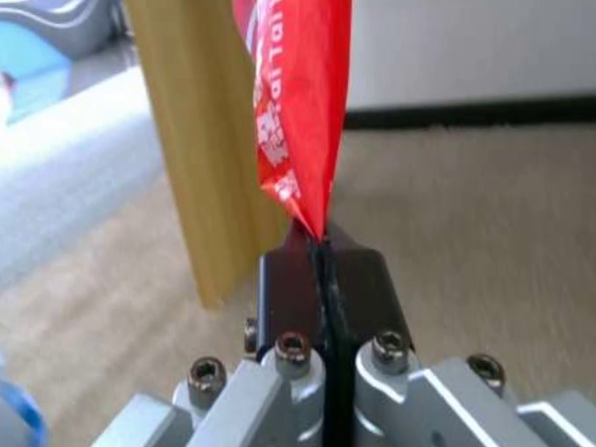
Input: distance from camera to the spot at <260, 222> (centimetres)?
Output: 84.3 cm.
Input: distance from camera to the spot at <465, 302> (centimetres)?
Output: 64.4 cm.
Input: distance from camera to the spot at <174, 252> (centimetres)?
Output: 96.2 cm.
